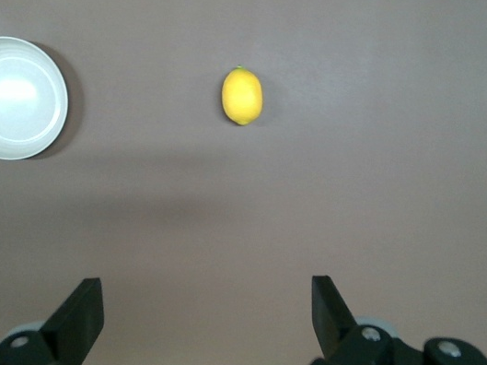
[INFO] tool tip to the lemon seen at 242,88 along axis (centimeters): 39
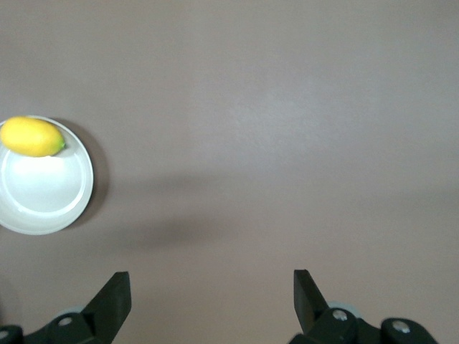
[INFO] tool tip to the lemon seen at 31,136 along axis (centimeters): 26
